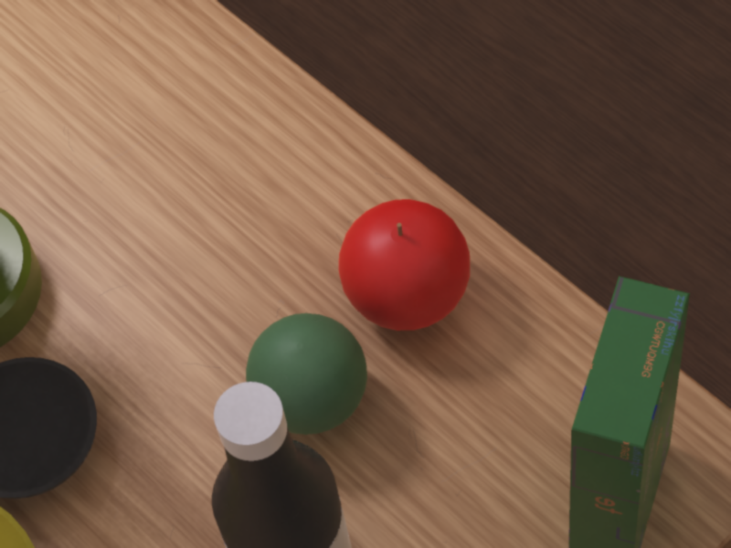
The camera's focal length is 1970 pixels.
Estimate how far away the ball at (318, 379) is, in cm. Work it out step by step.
True size ≈ 6.5 cm
Opposite edges: (271, 325), (349, 415)
Size in pixels = √((349 − 271)² + (415 − 325)²) = 119 px
Distance = focal length × true size / size in pixels = 1970 × 6.5 / 119 = 107.6 cm
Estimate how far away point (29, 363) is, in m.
1.110
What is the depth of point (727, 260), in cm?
183.7
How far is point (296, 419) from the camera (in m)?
1.060
